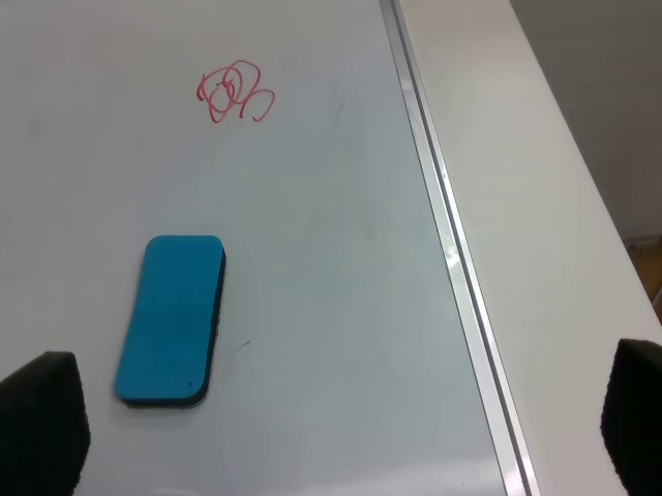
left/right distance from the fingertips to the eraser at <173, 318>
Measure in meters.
Just about 0.105m to the left.
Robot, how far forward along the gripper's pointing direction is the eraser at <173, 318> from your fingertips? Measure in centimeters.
About 26.1cm, forward only.
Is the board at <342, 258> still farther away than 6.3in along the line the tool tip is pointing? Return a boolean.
True
